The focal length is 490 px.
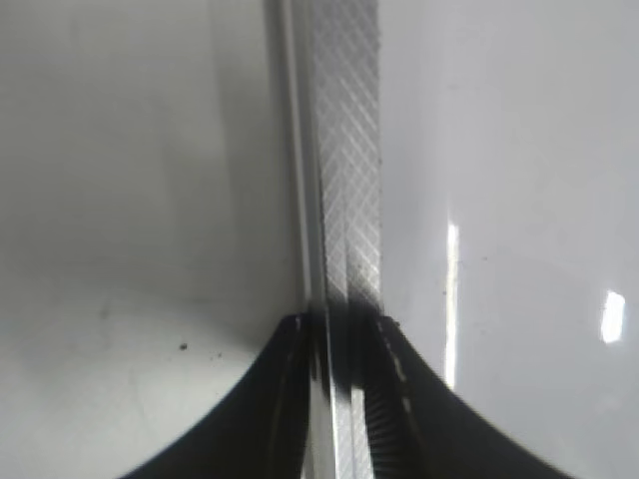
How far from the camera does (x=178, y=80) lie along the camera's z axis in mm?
99

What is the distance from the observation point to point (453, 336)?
5.90 inches

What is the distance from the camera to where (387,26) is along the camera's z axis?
11.1 cm

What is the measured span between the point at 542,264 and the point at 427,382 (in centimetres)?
8.5

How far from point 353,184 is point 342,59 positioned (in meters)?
0.027

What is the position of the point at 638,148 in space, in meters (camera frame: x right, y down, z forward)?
(0.102, -0.024, 0.159)

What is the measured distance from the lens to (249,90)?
4.12 inches

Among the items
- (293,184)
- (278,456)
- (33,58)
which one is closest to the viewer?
(278,456)

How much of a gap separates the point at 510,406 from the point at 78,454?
0.134 meters

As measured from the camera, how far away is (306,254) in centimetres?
12.0

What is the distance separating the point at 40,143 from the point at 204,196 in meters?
0.032

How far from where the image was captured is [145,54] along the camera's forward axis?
9.7 centimetres

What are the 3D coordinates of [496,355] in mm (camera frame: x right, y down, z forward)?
(57, 43, 160)

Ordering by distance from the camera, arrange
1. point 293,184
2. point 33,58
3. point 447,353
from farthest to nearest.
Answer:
point 447,353 → point 293,184 → point 33,58

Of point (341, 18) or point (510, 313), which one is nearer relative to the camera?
point (341, 18)

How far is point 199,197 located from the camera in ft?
0.353

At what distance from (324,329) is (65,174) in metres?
0.067

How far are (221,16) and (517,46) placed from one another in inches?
3.03

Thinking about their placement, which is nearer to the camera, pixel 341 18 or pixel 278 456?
pixel 278 456

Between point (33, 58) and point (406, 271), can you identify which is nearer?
point (33, 58)

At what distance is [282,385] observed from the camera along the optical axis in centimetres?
8.7

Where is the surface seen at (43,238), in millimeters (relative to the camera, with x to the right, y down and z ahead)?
(-56, 3, 100)

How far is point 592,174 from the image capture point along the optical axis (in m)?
0.153
